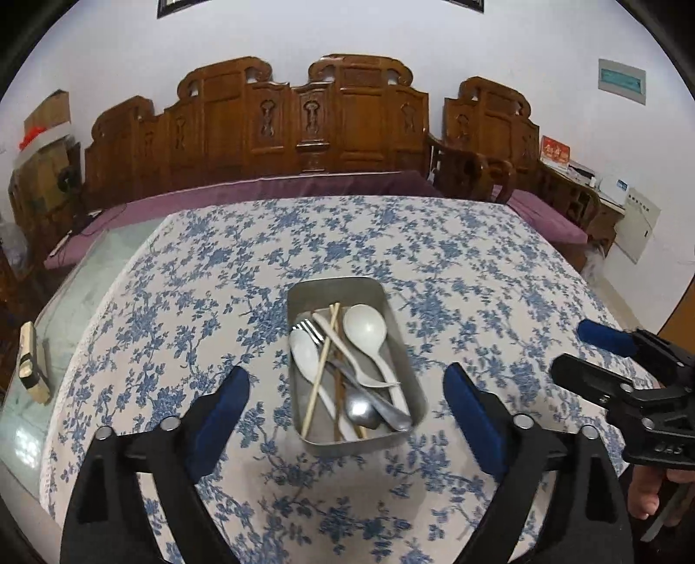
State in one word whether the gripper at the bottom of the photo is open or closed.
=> Open
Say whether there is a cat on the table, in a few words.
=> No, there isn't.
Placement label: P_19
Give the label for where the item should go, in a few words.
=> P_19
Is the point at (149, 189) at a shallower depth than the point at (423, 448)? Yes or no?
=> no
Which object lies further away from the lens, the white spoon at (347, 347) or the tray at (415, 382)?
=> the white spoon
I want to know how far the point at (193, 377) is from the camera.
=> about 28.7 centimeters
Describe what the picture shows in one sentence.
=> A grey tray of spoons, a fork and chopsticks sits on a table with a blue and white floral cloth, with robot grippers at the edges and carved wooden seating behind.
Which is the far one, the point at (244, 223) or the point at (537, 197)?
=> the point at (537, 197)
